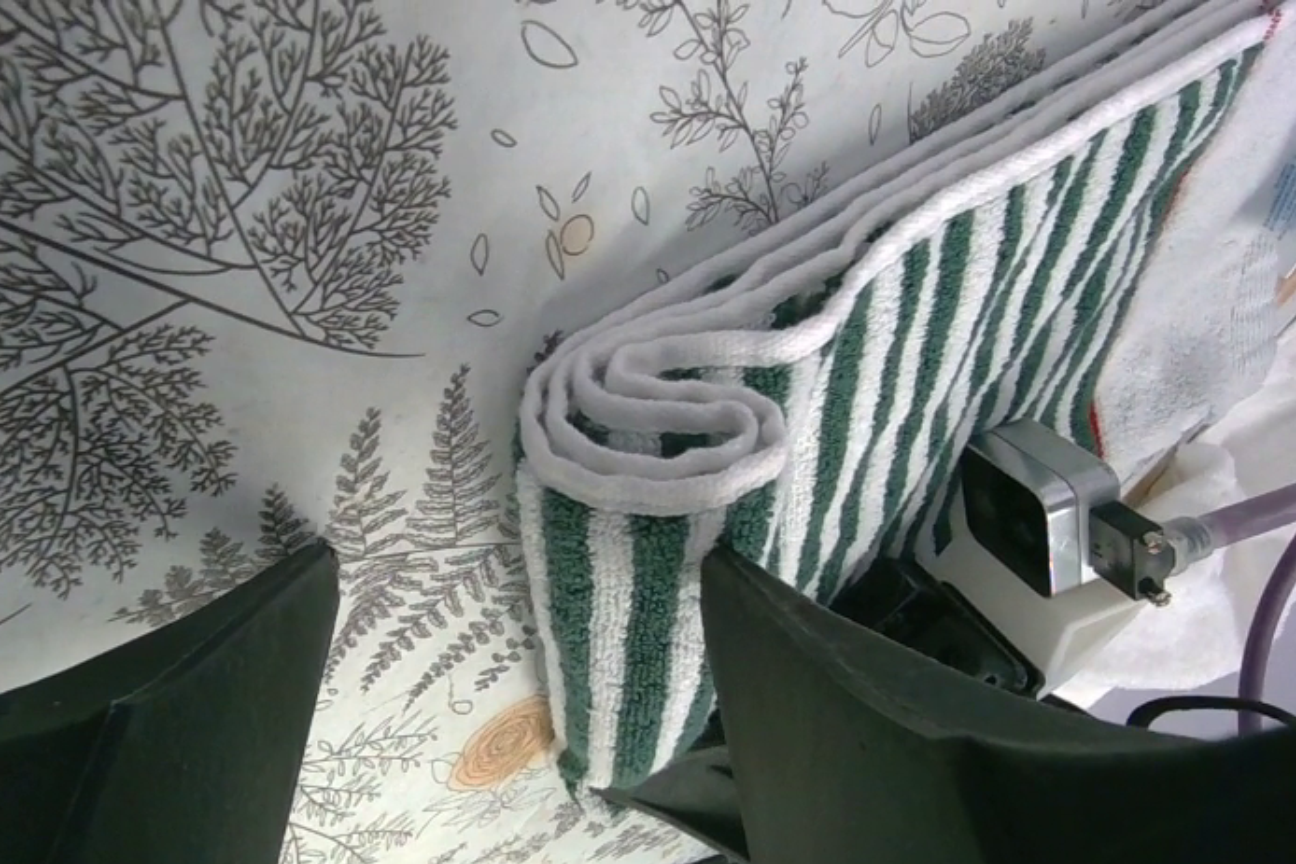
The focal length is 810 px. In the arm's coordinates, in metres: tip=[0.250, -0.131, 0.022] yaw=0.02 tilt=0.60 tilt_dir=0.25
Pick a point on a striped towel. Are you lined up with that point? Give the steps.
Striped towel: pixel (755, 415)
Spot straight below the gripper: (461, 495)
Gap right in the image ~ 0.042 m
Gap up in the image ~ 0.025 m
Image right, in the arm's axes = (cos(yaw), sin(yaw)) = (cos(0.02), sin(0.02)) = (1.000, 0.020)
Image up, in the arm's axes = (-sin(yaw), cos(yaw)) = (-0.020, 1.000)
Move = gap right * image right + gap up * image up = 0.042 * (1.000, 0.020) + 0.025 * (-0.020, 1.000) = (0.042, 0.026) m
New position = tip + move = (0.250, -0.131) + (0.042, 0.026) = (0.292, -0.105) m
Distance to move = sqrt(0.042**2 + 0.026**2) = 0.049 m
Lined up (within 0.02 m)? 0.049 >= 0.02, so no
